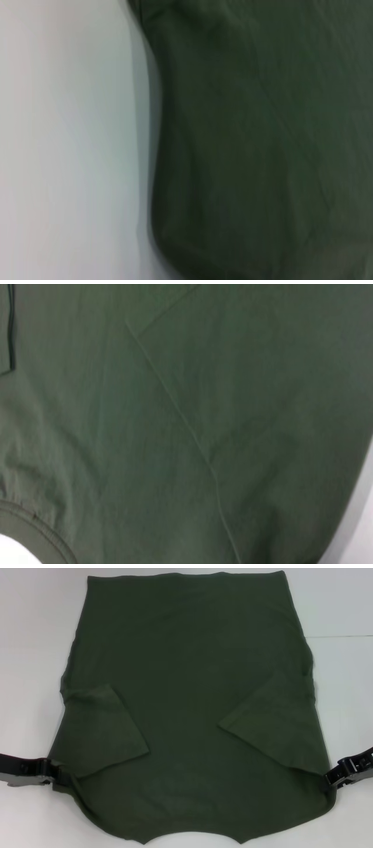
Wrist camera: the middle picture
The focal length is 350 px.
**Question:** Give me the direct distance from the point at <287, 528> to the point at <103, 436>. In cm, please. A rough figure will do.
**Answer:** Approximately 15 cm

**Question:** At what distance from the camera does the point at <110, 467> appear (cm)? A rough figure will do.
**Answer:** Approximately 27 cm

**Question:** Distance of the point at <141, 423> relative to the point at <203, 541> (cm)? A rough figure will do.
**Answer:** Approximately 9 cm

**Question:** Estimate depth: the point at <287, 528>. In cm, please. A rough figure will do.
**Answer:** Approximately 21 cm

**Question:** Report the depth value at the point at <103, 436>. In cm, please. A rough figure will do.
**Answer:** Approximately 27 cm

